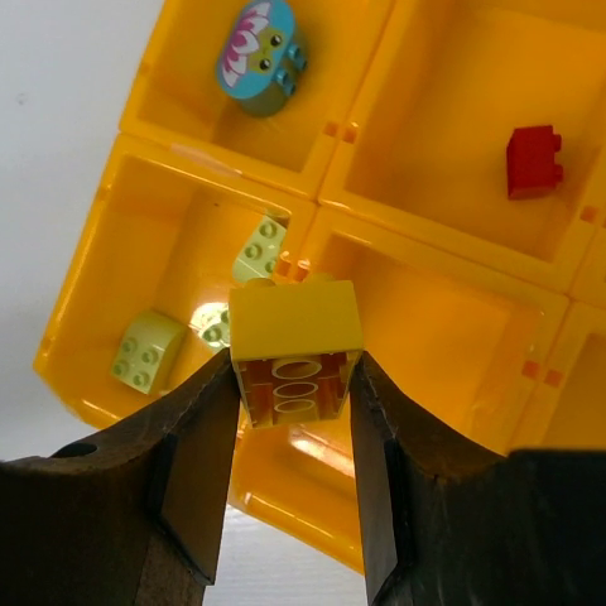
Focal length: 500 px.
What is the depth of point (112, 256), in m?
0.281
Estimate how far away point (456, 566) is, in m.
0.050
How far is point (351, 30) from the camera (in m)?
0.305
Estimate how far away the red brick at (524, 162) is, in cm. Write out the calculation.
True size ≈ 2.4 cm
Opposite edges: (506, 163), (556, 161)
Size in pixels = √((556 - 506)² + (163 - 161)²) = 50 px
Distance = focal length × true size / size in pixels = 500 × 2.4 / 50 = 24.0 cm
